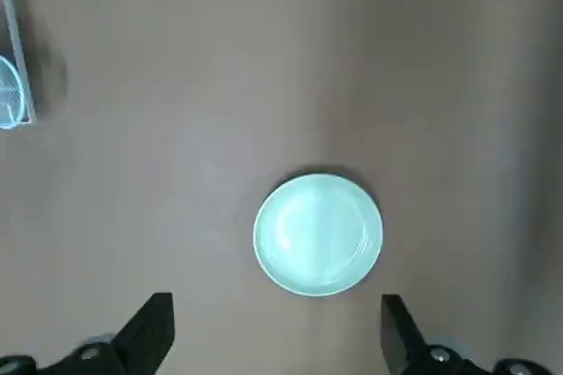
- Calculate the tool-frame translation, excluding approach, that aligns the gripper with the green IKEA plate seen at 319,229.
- 3.4 centimetres right, then 7.9 centimetres down
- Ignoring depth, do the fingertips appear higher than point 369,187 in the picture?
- no
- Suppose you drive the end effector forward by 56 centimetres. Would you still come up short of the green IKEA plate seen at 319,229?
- no
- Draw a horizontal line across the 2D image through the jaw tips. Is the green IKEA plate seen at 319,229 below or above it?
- above
